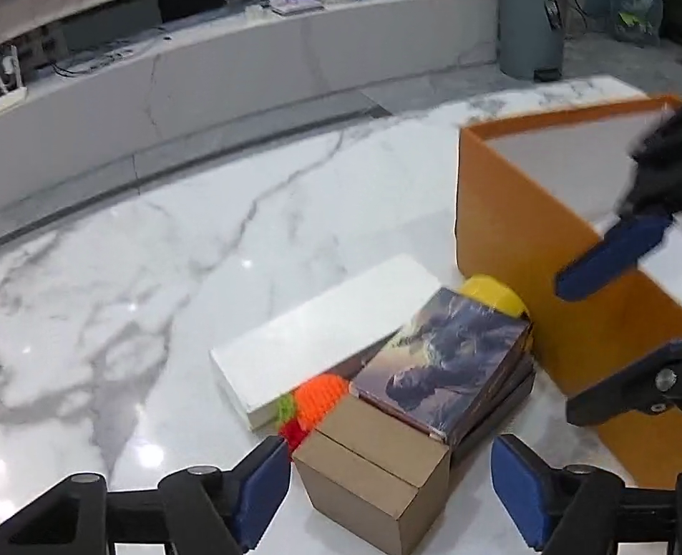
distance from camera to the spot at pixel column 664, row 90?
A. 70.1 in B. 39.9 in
A.
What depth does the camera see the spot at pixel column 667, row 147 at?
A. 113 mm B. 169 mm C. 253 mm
B.
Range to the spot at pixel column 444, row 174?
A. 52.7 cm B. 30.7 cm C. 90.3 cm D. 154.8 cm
A.
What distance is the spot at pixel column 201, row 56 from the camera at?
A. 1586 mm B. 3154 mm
A.
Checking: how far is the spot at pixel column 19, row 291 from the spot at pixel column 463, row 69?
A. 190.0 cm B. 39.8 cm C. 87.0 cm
A.
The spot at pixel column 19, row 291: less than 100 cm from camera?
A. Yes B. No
A.
